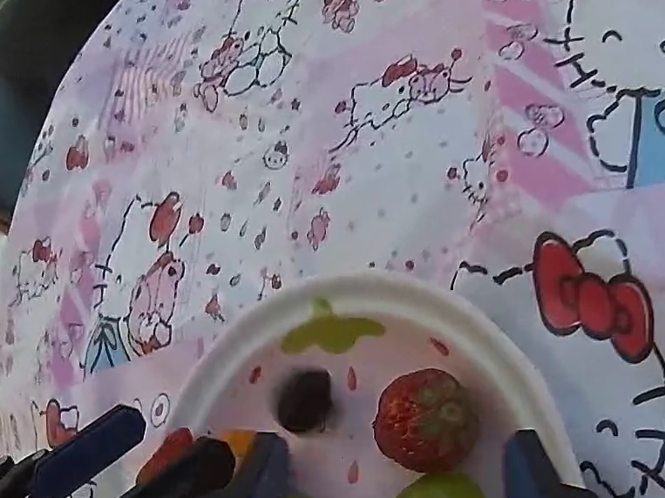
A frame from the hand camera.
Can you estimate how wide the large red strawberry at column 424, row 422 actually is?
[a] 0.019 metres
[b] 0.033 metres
b

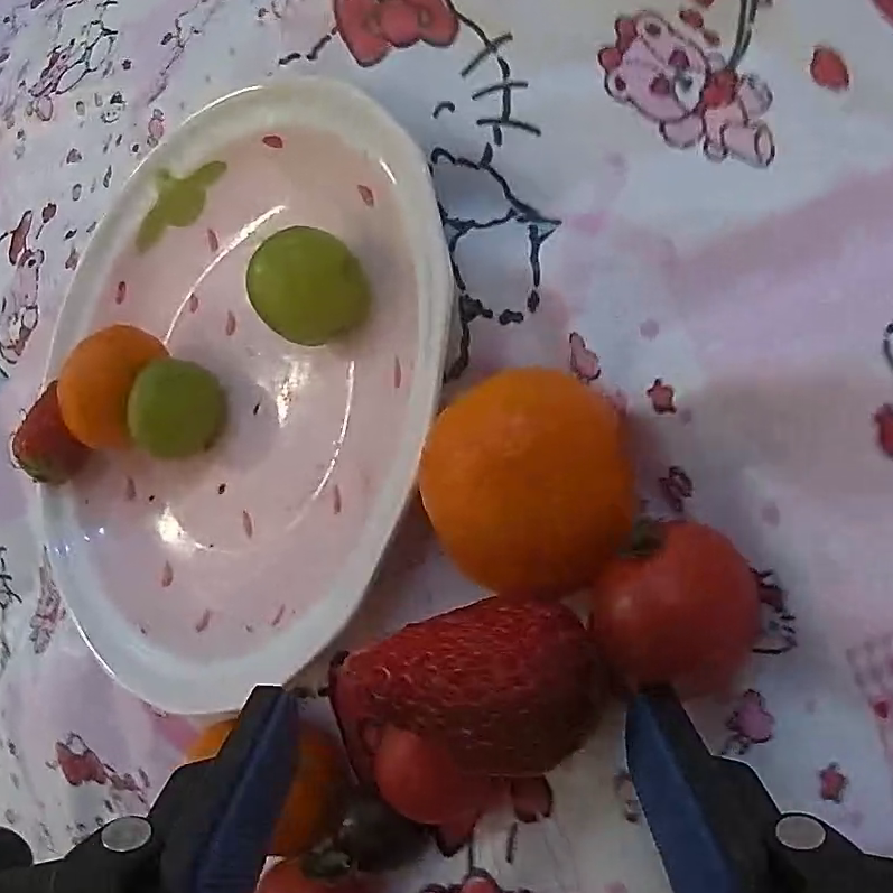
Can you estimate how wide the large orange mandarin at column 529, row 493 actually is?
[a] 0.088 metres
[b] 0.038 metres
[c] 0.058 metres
b

